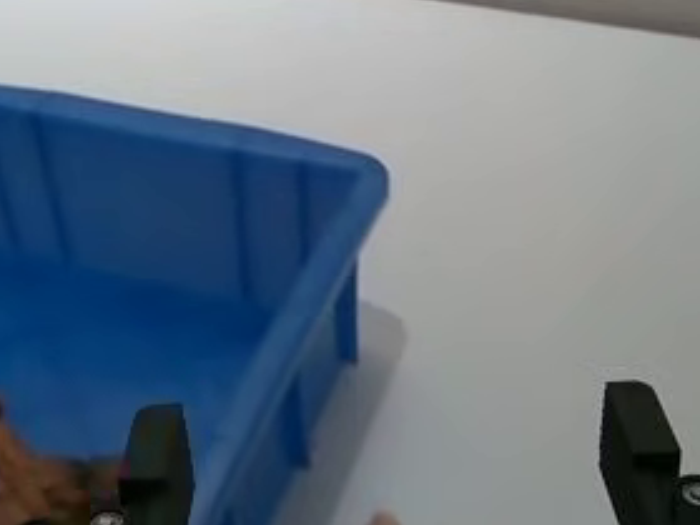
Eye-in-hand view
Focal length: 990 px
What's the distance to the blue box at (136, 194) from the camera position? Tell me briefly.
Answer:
Seen from the camera, the blue box at (136, 194) lies at a depth of 34.5 cm.
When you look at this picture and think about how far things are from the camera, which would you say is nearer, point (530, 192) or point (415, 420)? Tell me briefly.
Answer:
Out of point (530, 192) and point (415, 420), closest to the camera is point (415, 420).
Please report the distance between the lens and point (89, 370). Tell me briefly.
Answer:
The camera is separated from point (89, 370) by 34.1 cm.
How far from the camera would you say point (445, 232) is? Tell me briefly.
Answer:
Along the camera's viewing axis, point (445, 232) is 40.3 cm out.
